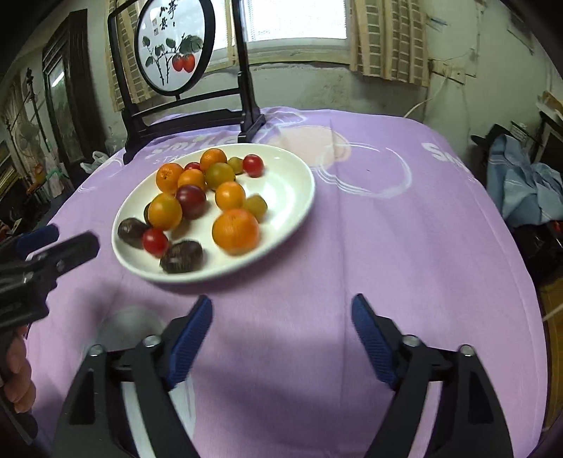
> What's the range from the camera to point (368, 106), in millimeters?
Around 829 millimeters.
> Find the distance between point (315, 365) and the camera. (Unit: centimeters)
Roughly 13.8 centimeters from the viewpoint.
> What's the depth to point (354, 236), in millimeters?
211 millimeters from the camera.
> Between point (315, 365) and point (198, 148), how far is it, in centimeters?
I get 41.2 centimeters.
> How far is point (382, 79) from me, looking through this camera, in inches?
I'd estimate 27.7 inches.
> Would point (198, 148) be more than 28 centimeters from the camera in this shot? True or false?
True.
